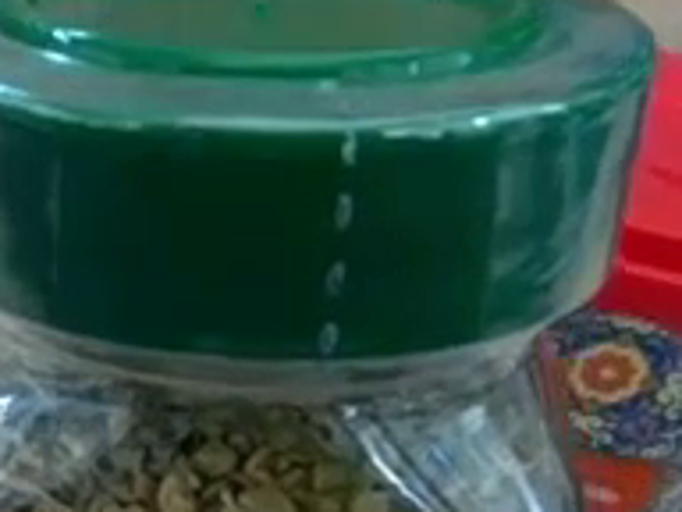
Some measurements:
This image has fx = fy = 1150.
[request] i need the depth for the red-lidded tin located at column 669, row 346
Measure in m.
[reply] ~0.131 meters
[request] Camera distance of the spot at pixel column 97, row 87 (m)?
[reply] ~0.062 meters
[request] I need to know which of the spot at pixel column 104, row 8 and the spot at pixel column 662, row 87 is farther from the camera.
[reply] The spot at pixel column 662, row 87
[request] the depth at the spot at pixel column 190, row 346 (m)?
[reply] ~0.062 meters
[request] Please report the distance between the lens and the spot at pixel column 250, row 439. Measure in m.
[reply] ~0.067 meters
[request] Please tell me the depth of the spot at pixel column 126, row 460 as seen from the camera. Measure in m.
[reply] ~0.066 meters
[request] Depth reading at the spot at pixel column 481, row 289 (m)?
[reply] ~0.065 meters
